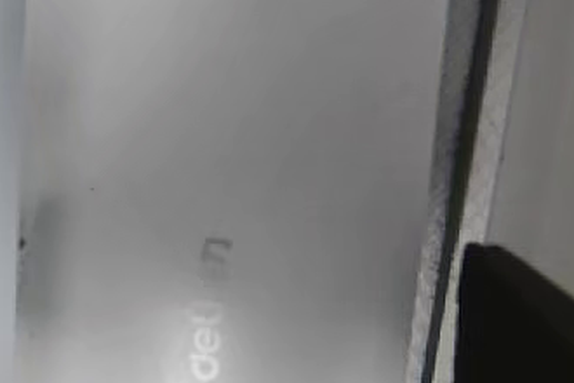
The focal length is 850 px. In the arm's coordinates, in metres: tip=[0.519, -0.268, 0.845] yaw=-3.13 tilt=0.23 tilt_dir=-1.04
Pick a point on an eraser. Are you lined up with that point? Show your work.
Eraser: at (232, 213)
Where the gripper would land: (211, 261)
Gap right in the image ~ 0.003 m
Gap up in the image ~ 0.007 m
Image right, in the arm's axes = (cos(yaw), sin(yaw)) = (cos(-3.13), sin(-3.13)) = (-1.000, -0.012)
Image up, in the arm's axes = (-sin(yaw), cos(yaw)) = (0.012, -1.000)
Move = gap right * image right + gap up * image up = 0.003 * (-1.000, -0.012) + 0.007 * (0.012, -1.000) = (-0.003, -0.007) m
Target = tip + move = (0.519, -0.268) + (-0.003, -0.007) = (0.516, -0.275) m
Length of the move = sqrt((-0.003)**2 + (-0.007)**2) = 0.008 m
Lined up (within 0.02 m)? 0.008 < 0.02, so yes
